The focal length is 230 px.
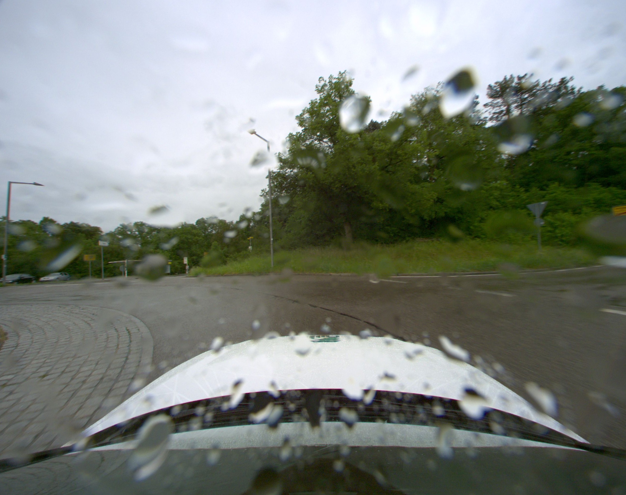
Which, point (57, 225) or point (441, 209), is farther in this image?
point (57, 225)

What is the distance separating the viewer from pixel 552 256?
11.0 m

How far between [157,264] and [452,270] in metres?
51.0

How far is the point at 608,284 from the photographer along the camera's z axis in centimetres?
662

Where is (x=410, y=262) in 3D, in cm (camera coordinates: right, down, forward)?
(500, 87, 1256)

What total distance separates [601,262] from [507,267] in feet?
16.7

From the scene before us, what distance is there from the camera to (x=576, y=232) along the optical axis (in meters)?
16.0

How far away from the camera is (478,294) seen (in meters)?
6.08

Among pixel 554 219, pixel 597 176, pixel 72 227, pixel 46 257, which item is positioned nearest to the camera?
pixel 554 219

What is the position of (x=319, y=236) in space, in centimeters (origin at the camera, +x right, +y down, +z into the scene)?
(18, -97, 2469)

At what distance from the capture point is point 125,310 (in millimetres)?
6516

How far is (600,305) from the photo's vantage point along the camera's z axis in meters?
4.60

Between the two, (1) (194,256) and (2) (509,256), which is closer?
(2) (509,256)

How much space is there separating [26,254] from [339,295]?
5891 cm

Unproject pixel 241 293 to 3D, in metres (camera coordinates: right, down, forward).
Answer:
(-2.62, 1.63, 8.14)

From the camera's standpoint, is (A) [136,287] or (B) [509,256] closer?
(B) [509,256]

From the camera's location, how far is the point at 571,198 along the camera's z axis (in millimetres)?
19490

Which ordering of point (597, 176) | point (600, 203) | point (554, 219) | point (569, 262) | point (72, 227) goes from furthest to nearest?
point (72, 227) → point (597, 176) → point (600, 203) → point (554, 219) → point (569, 262)

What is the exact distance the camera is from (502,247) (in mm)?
15923

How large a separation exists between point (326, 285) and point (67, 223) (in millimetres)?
77850

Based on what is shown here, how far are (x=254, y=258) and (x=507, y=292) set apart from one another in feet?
52.6

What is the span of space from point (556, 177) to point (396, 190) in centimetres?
2421

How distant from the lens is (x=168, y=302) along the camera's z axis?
24.3 ft
